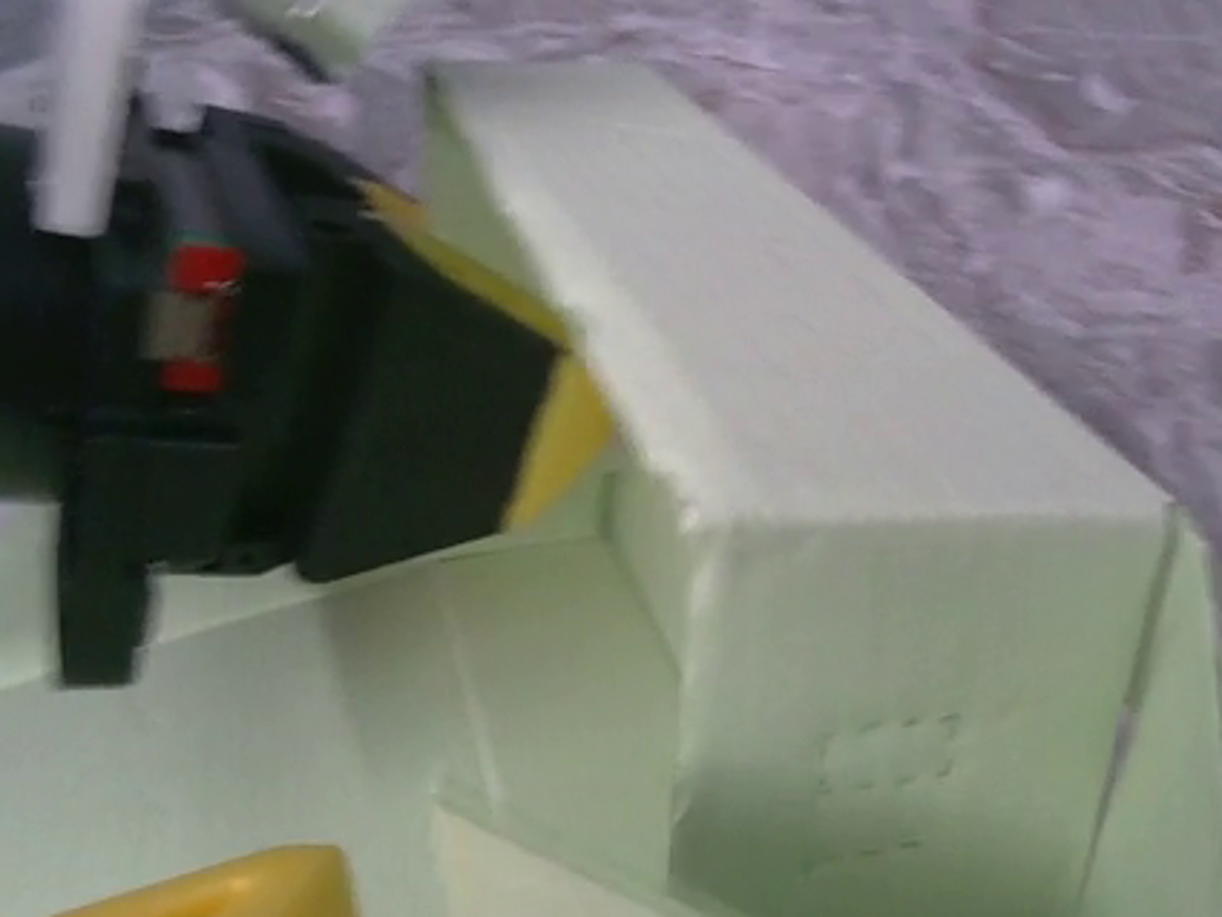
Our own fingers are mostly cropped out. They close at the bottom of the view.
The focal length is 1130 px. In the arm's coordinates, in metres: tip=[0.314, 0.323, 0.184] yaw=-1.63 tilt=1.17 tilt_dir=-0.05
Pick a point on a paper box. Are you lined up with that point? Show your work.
Paper box: at (780, 725)
Spot straight below the gripper: (718, 886)
Gap right in the picture ~ 0.005 m
Gap up in the picture ~ 0.003 m
Picture right, in the arm's axes = (cos(yaw), sin(yaw)) = (cos(-1.63), sin(-1.63)) = (-0.059, -0.998)
Picture up, in the arm's axes = (-sin(yaw), cos(yaw)) = (0.998, -0.059)
Move = gap right * picture right + gap up * picture up = 0.005 * (-0.059, -0.998) + 0.003 * (0.998, -0.059) = (0.003, -0.005) m
Target = tip + move = (0.314, 0.323) + (0.003, -0.005) = (0.317, 0.318) m
Length of the move = sqrt(0.003**2 + (-0.005)**2) = 0.006 m
Lined up (within 0.02 m)? 0.006 < 0.02, so yes
